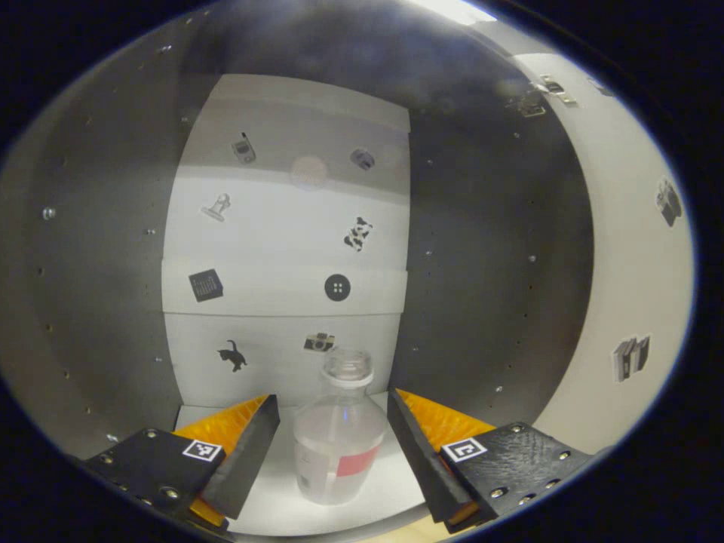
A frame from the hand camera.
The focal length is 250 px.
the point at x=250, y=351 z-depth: 12.3 inches.
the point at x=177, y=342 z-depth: 10.1 inches.
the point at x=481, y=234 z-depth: 11.6 inches.
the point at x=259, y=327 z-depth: 12.5 inches.
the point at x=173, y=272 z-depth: 10.0 inches.
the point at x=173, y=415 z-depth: 8.0 inches.
